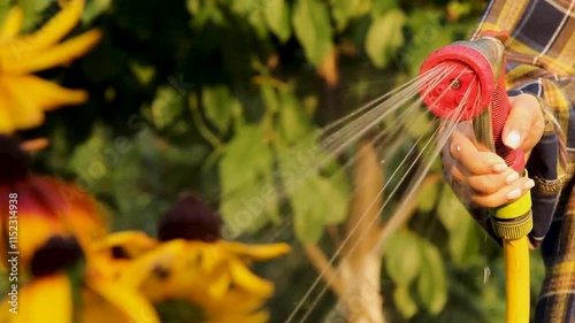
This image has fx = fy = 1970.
### Estimate depth: the red hose nozzle at column 472, row 87. (in m) Number only.
1.35

### Would a ruler show the yellow garden hose at column 515, row 255 as wider than 0.044 meters?
No.

### Looking at the red hose nozzle at column 472, row 87, how wide is it in m? Number only.
0.06

